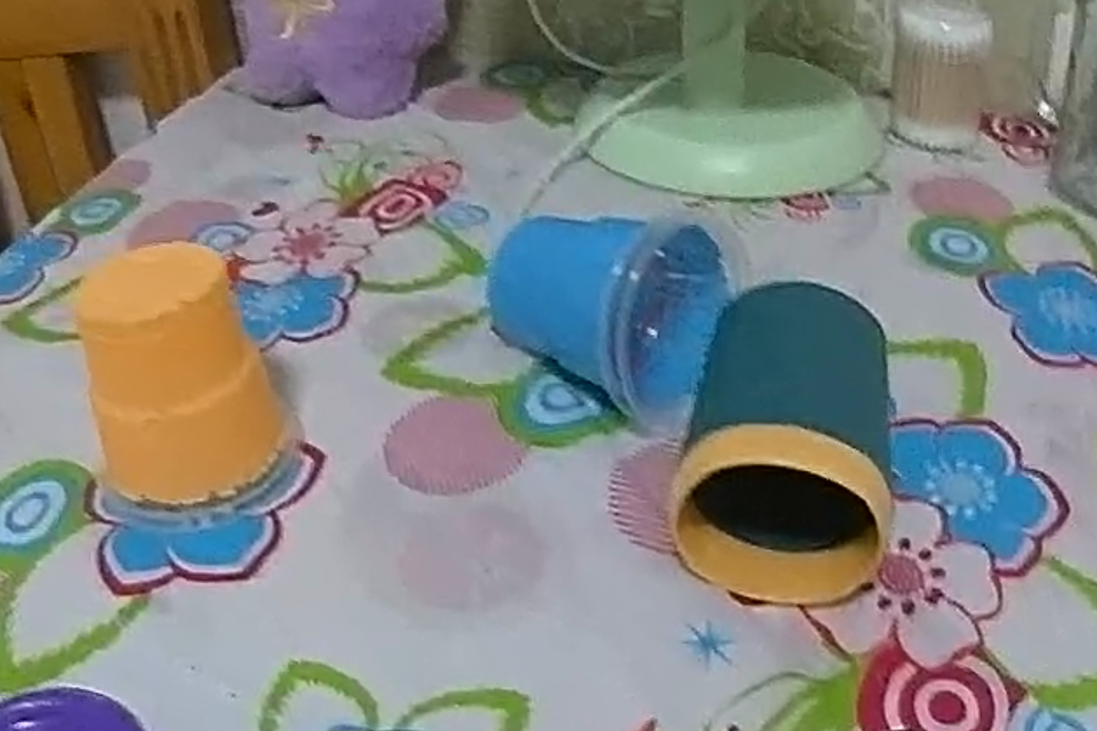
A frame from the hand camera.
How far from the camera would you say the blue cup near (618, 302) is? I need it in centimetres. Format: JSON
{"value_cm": 34.6}

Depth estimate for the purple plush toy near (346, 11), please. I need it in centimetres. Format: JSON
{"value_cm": 60.1}

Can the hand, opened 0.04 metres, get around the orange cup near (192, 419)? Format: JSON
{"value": false}

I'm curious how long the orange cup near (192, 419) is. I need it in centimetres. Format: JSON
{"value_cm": 8.9}

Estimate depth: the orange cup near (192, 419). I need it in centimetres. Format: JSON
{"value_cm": 34.9}

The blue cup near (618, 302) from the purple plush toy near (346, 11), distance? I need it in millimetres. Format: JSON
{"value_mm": 344}

